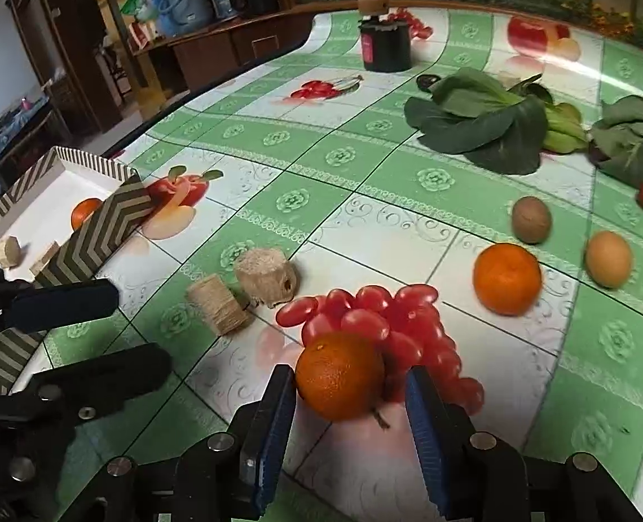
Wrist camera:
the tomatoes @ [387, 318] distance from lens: 5.7 inches
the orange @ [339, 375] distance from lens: 4.1 inches
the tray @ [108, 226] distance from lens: 8.2 inches
